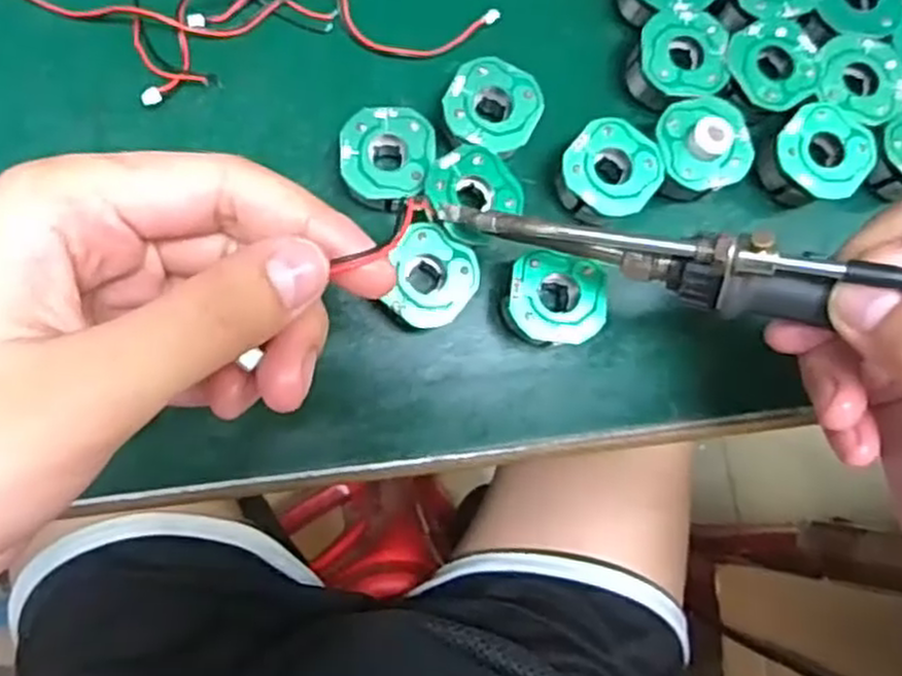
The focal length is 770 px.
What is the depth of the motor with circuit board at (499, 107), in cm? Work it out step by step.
Opposite edges: (448, 85), (535, 129)
Real span ≈ 3.3 cm
Span in pixels = √((535 - 448)² + (129 - 85)²) = 97 px
Distance from the camera = focal length · real span / span in pixels = 770 · 3.3 / 97 = 26.2 cm
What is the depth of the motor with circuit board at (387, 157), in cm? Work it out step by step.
Opposite edges: (387, 107), (387, 208)
Real span ≈ 3.3 cm
Span in pixels = 208 - 107 = 101 px
Distance from the camera = focal length · real span / span in pixels = 770 · 3.3 / 101 = 25.2 cm
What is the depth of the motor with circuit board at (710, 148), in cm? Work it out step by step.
Opposite edges: (702, 97), (702, 196)
Real span ≈ 3.3 cm
Span in pixels = 196 - 97 = 99 px
Distance from the camera = focal length · real span / span in pixels = 770 · 3.3 / 99 = 25.7 cm
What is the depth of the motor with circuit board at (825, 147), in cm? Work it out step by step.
Opposite edges: (758, 161), (878, 161)
Real span ≈ 4.1 cm
Span in pixels = 878 - 758 = 120 px
Distance from the camera = focal length · real span / span in pixels = 770 · 4.1 / 120 = 26.3 cm
